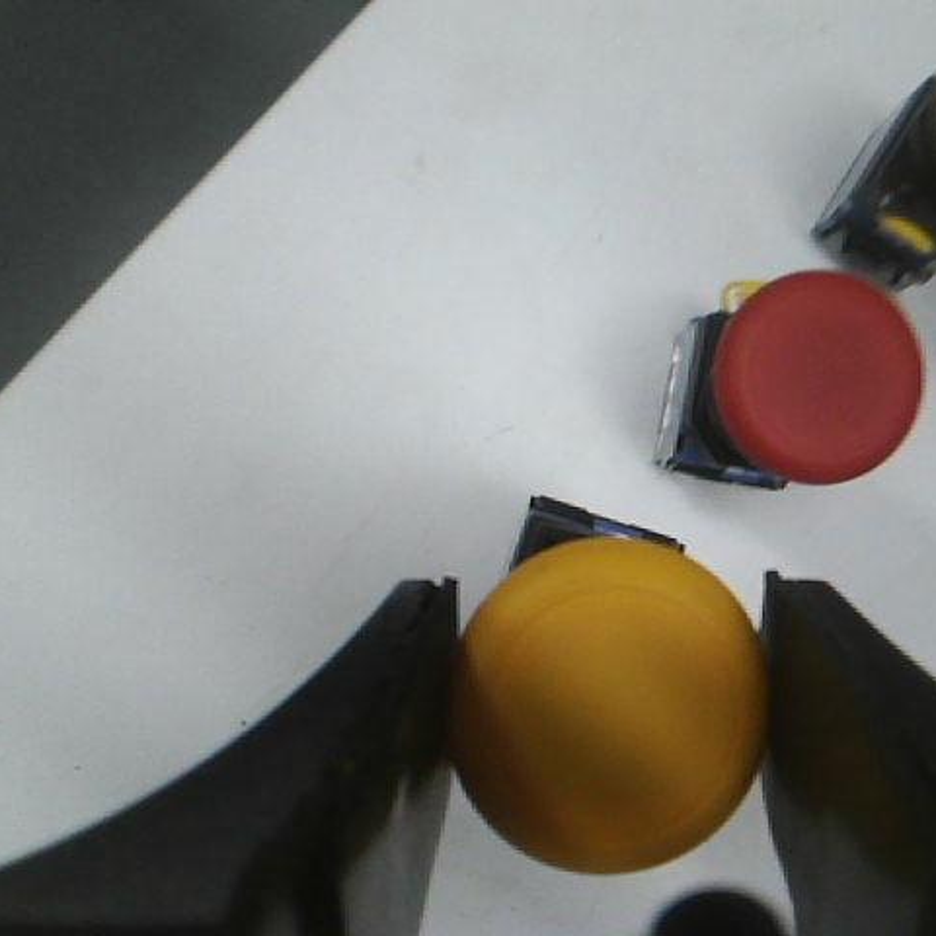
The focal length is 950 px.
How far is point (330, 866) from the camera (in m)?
0.072
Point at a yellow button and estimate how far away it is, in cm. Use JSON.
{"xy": [611, 673], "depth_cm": 11.0}
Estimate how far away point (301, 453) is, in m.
0.228
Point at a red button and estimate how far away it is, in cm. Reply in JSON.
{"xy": [819, 355], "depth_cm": 16.8}
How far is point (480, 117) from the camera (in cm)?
24.2
